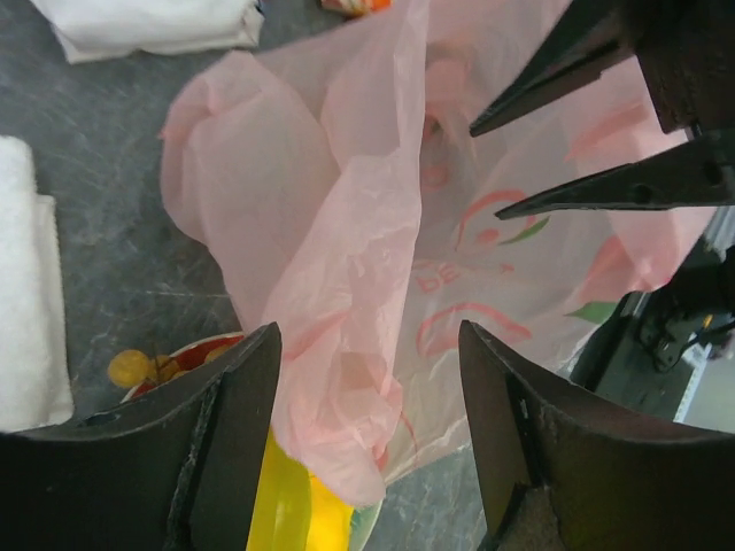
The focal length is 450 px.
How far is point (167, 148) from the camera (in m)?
0.341
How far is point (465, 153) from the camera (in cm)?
46.7
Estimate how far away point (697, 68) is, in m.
0.138
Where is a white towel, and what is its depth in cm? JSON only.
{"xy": [95, 29], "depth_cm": 34.4}
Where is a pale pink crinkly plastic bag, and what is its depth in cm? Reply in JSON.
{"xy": [312, 152], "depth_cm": 32.1}
